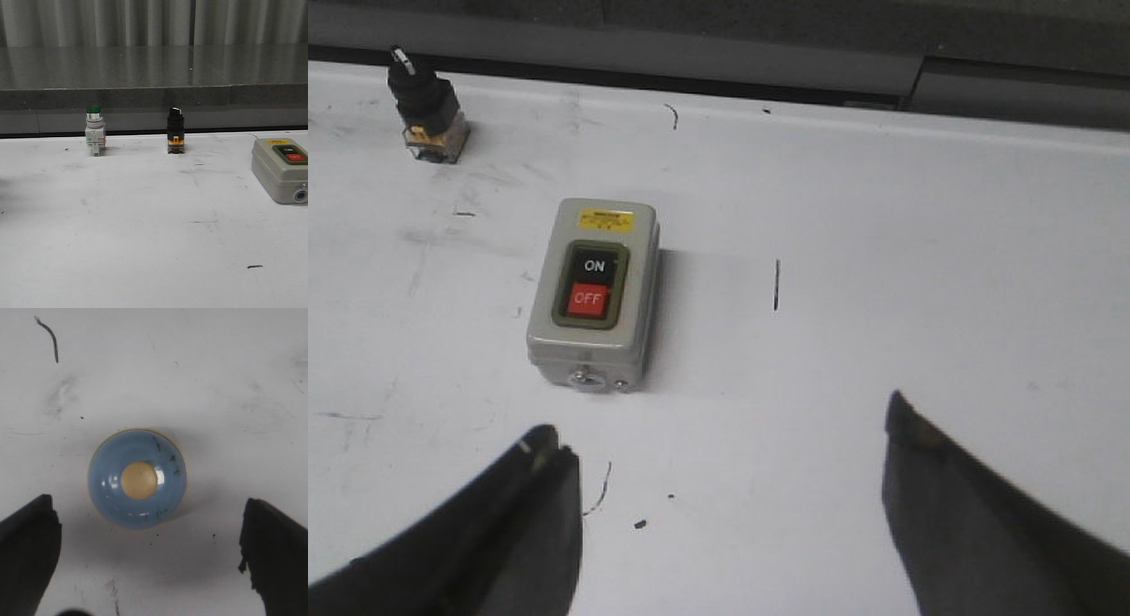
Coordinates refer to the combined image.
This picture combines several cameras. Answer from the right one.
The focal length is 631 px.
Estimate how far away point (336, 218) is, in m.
0.41
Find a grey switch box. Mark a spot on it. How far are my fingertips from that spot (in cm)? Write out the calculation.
Where the fingertips would meet: at (731, 466), depth ≈ 11.7 cm
Grey switch box: at (594, 292), depth ≈ 32.3 cm
Forward = object depth - fingertip depth = 32.3 - 11.7 = 20.6 cm
Right of the fingertips ≈ -6.4 cm
Down from the fingertips ≈ -3.2 cm
Distance = √(forward² + right² + down²) = √(20.6² + (-6.4)² + (-3.2)²) = 21.8 cm
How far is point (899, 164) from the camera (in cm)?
45.2
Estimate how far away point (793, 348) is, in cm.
37.0
